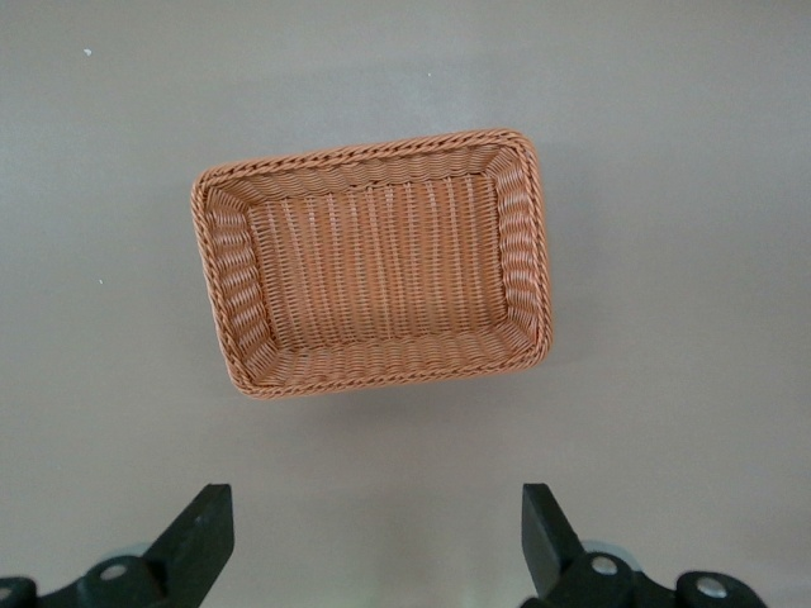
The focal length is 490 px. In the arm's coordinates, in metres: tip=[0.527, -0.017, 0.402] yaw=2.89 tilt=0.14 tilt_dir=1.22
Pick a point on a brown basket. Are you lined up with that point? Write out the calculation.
Brown basket: at (373, 265)
Going straight down, the gripper lands at: (405, 283)
Gap right in the image ≈ -0.035 m
Gap up in the image ≈ 0.021 m
Image right, in the arm's axes = (cos(yaw), sin(yaw)) = (cos(2.89), sin(2.89)) = (-0.969, 0.249)
Image up, in the arm's axes = (-sin(yaw), cos(yaw)) = (-0.249, -0.969)
Move = gap right × image right + gap up × image up = -0.035 × (-0.969, 0.249) + 0.021 × (-0.249, -0.969) = (0.029, -0.029) m
Goal = tip + move = (0.527, -0.017) + (0.029, -0.029) = (0.556, -0.046) m
Length of the move = √(0.029² + (-0.029)²) = 0.041 m
Lined up (within 0.02 m)? 0.041 ≥ 0.02, so no
